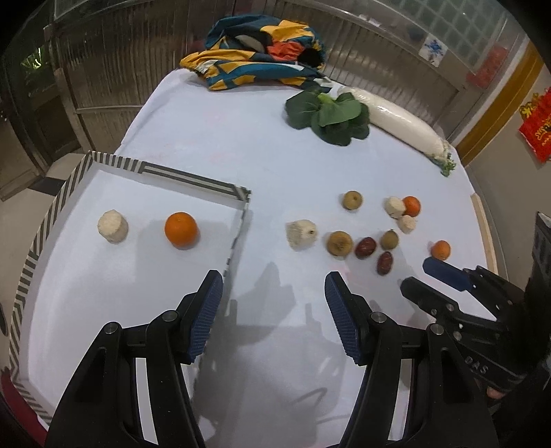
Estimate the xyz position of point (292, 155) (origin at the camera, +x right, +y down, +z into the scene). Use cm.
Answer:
(2.8, -9.8, 28.6)

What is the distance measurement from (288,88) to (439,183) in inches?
15.49

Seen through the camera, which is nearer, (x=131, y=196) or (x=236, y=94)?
(x=131, y=196)

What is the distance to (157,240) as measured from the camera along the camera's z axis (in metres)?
0.19

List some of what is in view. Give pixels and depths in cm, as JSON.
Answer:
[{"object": "long white radish", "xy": [399, 122], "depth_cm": 35.0}, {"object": "pale round chunk", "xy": [112, 226], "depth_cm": 16.8}, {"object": "leafy green vegetable", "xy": [329, 115], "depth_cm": 29.5}]

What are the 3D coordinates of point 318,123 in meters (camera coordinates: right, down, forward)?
(0.076, -0.168, 0.318)

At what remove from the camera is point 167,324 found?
0.228 feet

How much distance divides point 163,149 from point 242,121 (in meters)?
0.13

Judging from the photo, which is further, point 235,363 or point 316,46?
point 316,46

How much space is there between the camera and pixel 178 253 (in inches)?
7.57

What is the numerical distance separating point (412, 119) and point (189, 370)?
55.1 centimetres

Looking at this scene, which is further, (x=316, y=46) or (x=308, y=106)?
(x=316, y=46)

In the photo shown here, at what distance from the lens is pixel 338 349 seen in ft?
0.59

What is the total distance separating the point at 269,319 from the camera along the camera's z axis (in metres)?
0.18

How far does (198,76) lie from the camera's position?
36.0cm

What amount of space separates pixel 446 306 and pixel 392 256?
12.8cm

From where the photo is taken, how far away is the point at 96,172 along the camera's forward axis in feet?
0.68

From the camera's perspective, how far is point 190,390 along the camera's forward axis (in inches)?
5.30
